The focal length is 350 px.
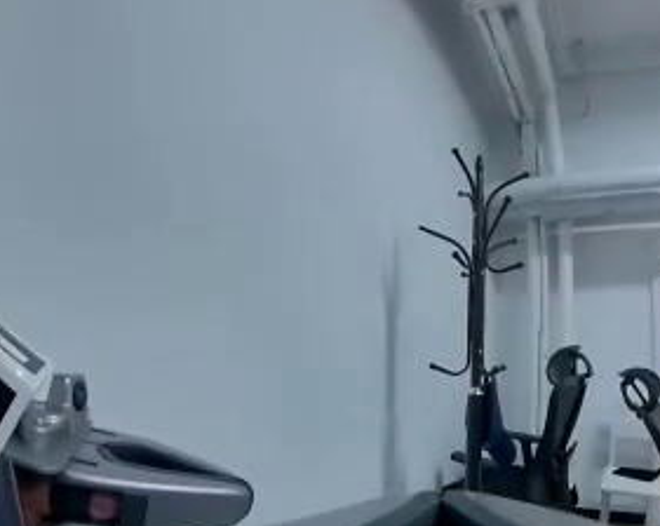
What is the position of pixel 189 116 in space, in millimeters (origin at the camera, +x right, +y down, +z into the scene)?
(-311, -314, 772)

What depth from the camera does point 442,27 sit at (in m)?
1.913

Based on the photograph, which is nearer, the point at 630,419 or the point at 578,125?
the point at 630,419

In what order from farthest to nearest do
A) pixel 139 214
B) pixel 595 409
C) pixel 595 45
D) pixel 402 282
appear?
pixel 595 45 > pixel 595 409 > pixel 402 282 > pixel 139 214

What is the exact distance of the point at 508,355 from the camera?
1.969 meters

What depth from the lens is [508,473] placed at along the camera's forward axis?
4.500 ft

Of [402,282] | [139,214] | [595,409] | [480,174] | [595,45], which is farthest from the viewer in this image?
[595,45]

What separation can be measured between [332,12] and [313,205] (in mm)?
720

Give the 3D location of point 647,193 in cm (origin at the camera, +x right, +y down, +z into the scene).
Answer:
(165.0, -45.4, 140.3)

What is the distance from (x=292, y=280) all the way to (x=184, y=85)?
1.688ft

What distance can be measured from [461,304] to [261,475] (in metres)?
1.349

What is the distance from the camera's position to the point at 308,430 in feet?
2.939

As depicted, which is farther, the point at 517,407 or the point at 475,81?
the point at 475,81

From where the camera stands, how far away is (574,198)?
5.530ft

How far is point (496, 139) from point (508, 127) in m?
0.129

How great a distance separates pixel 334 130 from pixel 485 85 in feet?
6.401

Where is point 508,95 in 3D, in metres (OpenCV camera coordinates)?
(1.059, -1.118, 1.986)

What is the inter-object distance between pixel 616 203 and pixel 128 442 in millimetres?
2258

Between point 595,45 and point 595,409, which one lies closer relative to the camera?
point 595,409

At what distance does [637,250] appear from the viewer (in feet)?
5.488

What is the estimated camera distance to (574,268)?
6.272 ft

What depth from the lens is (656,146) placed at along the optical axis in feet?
5.236

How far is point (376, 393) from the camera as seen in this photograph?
113.2 cm
